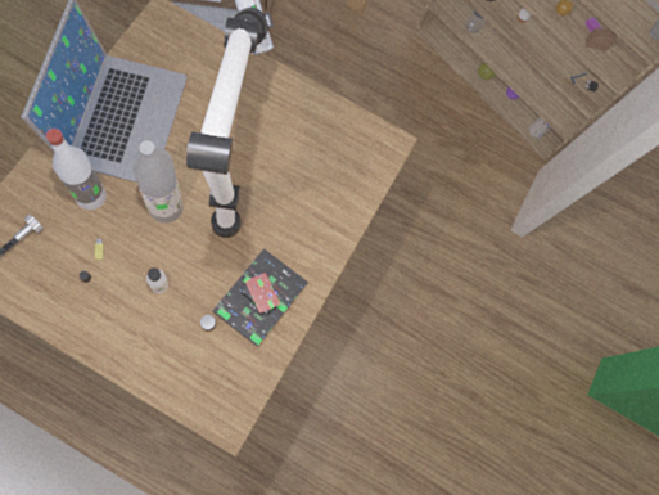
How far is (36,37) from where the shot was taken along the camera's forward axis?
2.416 m

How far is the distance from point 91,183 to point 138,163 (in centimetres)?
19.5

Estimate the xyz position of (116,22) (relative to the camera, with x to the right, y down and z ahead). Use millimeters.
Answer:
(-974, -1018, 2504)

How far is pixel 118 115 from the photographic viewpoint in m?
1.446

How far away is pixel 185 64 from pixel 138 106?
0.610 ft

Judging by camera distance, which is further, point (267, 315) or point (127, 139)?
point (127, 139)

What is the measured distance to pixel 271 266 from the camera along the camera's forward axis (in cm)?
137.9

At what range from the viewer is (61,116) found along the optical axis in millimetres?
1323

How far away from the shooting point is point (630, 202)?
8.634 ft

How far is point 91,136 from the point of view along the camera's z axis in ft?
4.641

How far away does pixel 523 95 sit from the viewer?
2.501 m

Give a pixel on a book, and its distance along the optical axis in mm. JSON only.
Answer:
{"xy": [247, 310], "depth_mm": 1334}

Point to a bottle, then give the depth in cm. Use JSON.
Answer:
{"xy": [157, 183], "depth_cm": 117.1}

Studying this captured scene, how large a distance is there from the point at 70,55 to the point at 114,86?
0.521ft

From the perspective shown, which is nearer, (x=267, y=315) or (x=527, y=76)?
(x=267, y=315)

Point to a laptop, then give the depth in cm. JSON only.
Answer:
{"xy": [100, 98], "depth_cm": 145.2}

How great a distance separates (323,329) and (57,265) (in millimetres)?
1142

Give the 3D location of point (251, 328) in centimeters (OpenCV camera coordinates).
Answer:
(-19.2, 19.6, 132.1)

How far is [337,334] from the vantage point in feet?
7.266
